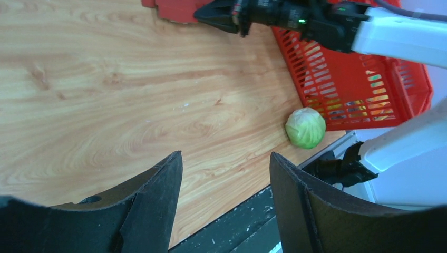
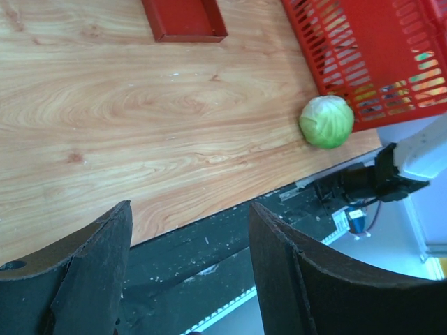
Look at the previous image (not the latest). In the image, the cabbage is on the right.
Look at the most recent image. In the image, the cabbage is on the right.
